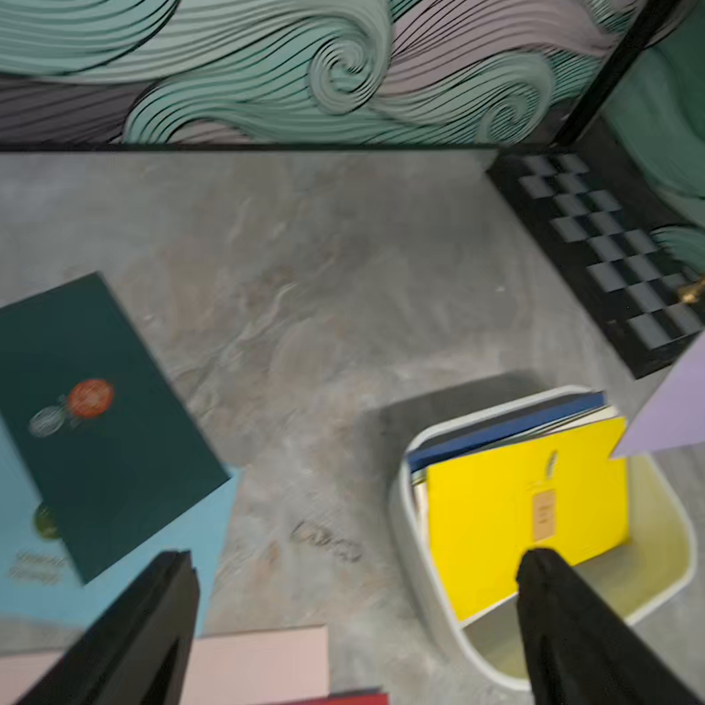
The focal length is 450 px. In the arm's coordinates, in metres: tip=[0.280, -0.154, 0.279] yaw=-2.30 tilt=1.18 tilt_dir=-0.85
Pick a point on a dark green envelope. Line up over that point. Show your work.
Dark green envelope: at (90, 422)
Spot straight below the gripper: (237, 663)
Offset right in the picture ~ -0.134 m
Offset up in the picture ~ 0.136 m
Picture right, in the arm's axes = (cos(yaw), sin(yaw)) = (cos(-2.30), sin(-2.30)) = (-0.666, -0.746)
Picture up, in the arm's axes = (-sin(yaw), cos(yaw)) = (0.746, -0.666)
Move = offset right * picture right + offset up * picture up = -0.134 * (-0.666, -0.746) + 0.136 * (0.746, -0.666) = (0.191, 0.009) m
New position = tip + move = (0.280, -0.154) + (0.191, 0.009) = (0.471, -0.145) m
Length of the move = sqrt(0.191**2 + 0.009**2) = 0.191 m
Lined up already (within 0.02 m)? 0.191 >= 0.02, so no
